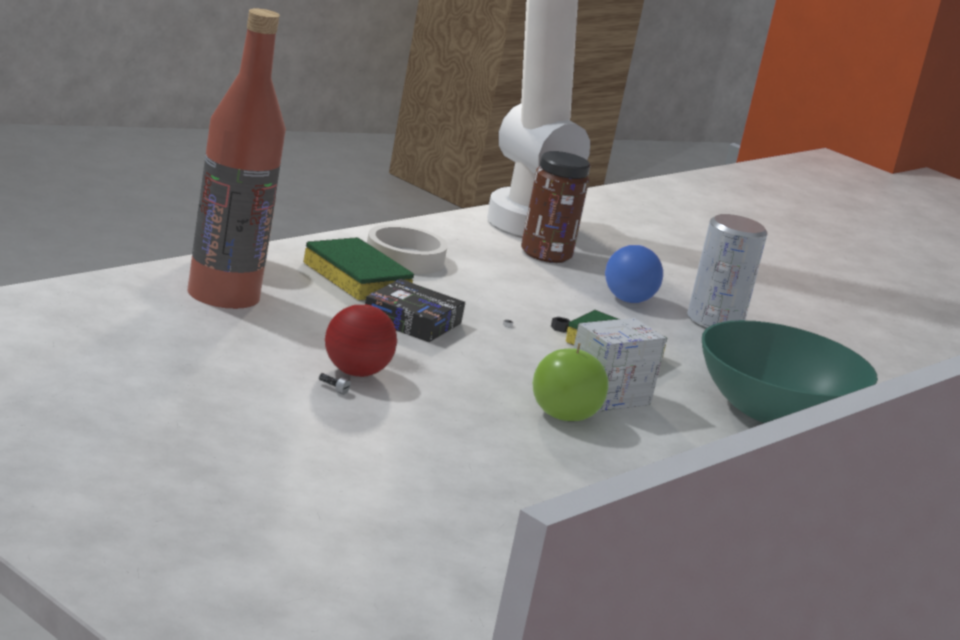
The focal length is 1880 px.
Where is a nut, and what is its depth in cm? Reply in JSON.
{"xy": [560, 324], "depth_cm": 203.3}
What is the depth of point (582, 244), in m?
2.323
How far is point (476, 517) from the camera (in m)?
1.602
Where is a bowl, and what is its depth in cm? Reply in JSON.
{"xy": [781, 367], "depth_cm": 199.7}
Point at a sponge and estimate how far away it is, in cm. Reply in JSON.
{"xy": [354, 265], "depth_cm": 203.4}
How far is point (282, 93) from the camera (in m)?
5.176
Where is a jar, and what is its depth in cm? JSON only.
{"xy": [556, 207], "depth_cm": 220.5}
